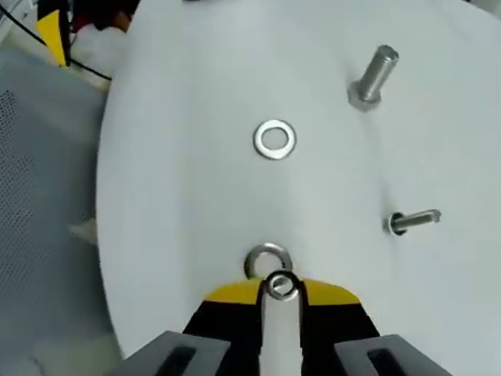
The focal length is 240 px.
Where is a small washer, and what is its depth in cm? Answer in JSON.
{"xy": [280, 154], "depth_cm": 18.9}
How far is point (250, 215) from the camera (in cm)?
17.5
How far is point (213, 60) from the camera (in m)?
0.220
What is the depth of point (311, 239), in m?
0.170
